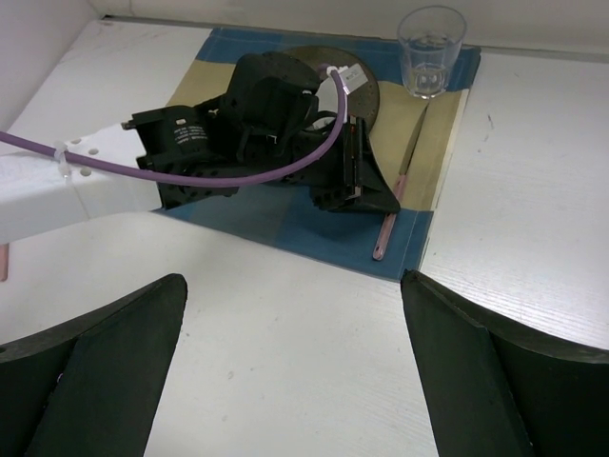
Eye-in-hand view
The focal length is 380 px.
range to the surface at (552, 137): 47 cm
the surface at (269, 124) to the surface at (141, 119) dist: 11 cm
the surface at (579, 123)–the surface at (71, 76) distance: 87 cm
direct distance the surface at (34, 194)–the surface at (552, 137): 55 cm
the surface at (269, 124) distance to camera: 34 cm
